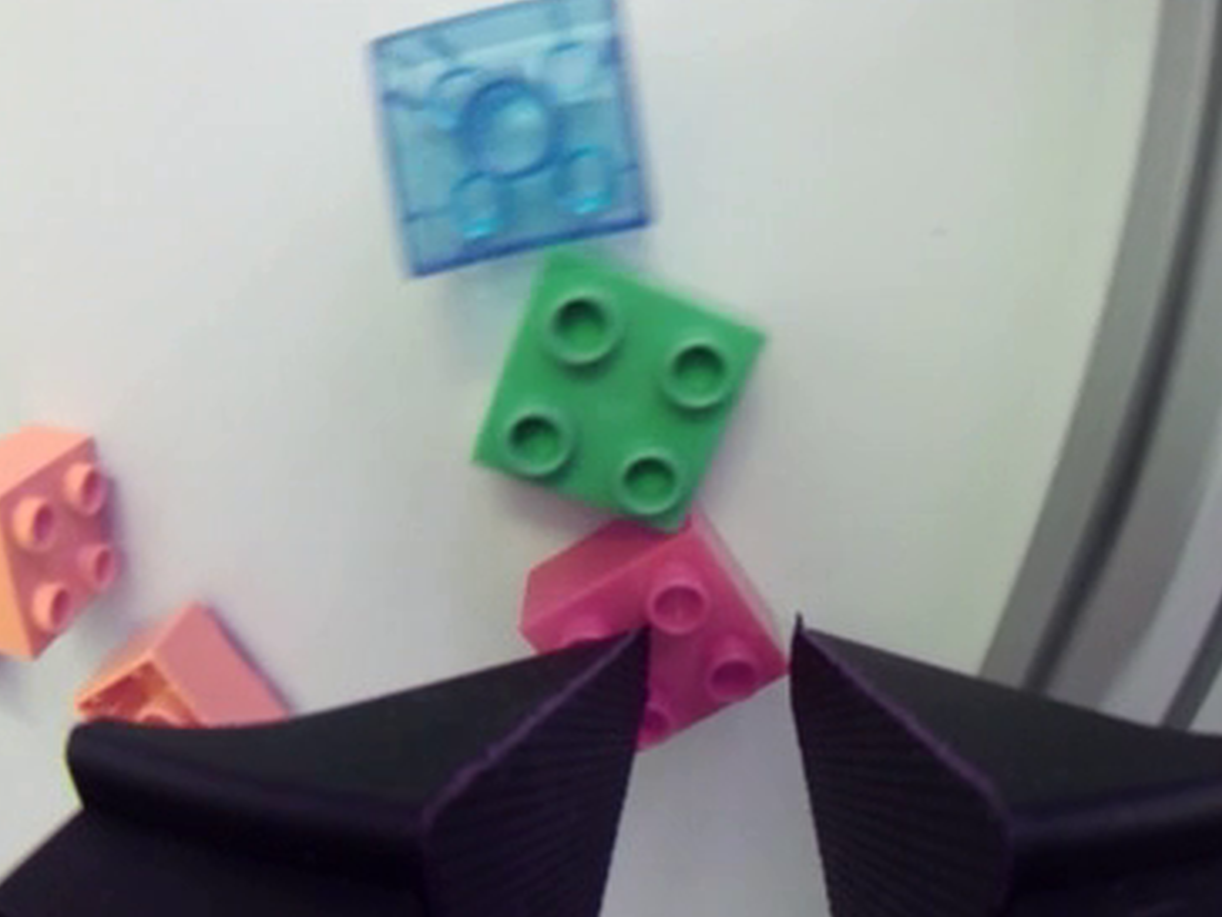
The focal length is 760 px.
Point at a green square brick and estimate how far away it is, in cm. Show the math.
Pixel: (616, 391)
Edge pixels: (509, 350), (724, 428)
Size in pixels = √((724 − 509)² + (428 − 350)²) = 229 px
Physical size ≈ 3.0 cm
Distance from the camera = focal length × physical size ÷ size in pixels = 760 × 3.0 ÷ 229 = 10.0 cm
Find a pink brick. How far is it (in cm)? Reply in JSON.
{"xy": [649, 613], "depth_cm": 10.5}
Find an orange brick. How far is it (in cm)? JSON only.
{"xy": [182, 673], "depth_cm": 10.4}
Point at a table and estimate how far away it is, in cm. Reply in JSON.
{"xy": [109, 102], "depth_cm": 9.1}
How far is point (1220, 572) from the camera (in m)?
0.100
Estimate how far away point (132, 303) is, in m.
0.103
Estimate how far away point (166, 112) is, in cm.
9.4
